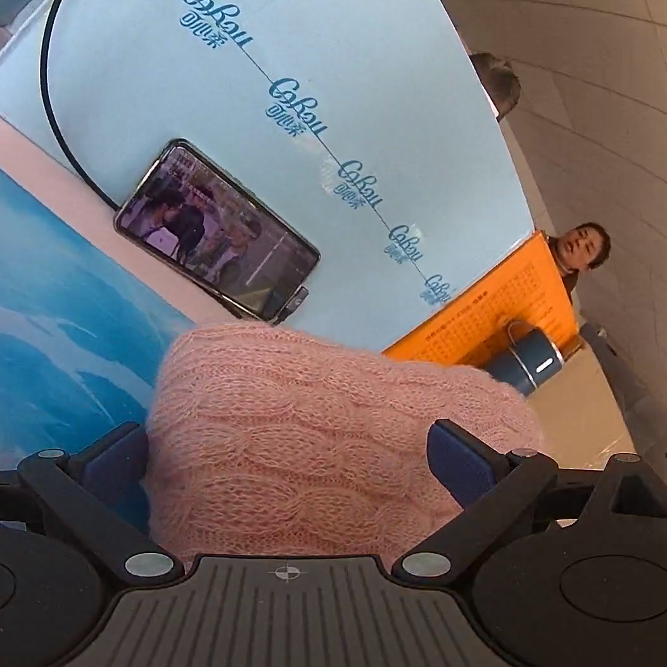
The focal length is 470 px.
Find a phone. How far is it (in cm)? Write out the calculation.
Pixel: (187, 211)
Opposite edges: (192, 279), (254, 197)
Size in pixels = sqrt((254 - 192)**2 + (279 - 197)**2) = 103 px
Physical size ~ 7.4 cm
Depth = focal length * physical size / size in pixels = 470 * 7.4 / 103 = 33.8 cm
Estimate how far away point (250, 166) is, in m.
0.322
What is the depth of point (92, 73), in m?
0.244
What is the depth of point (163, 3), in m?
0.229
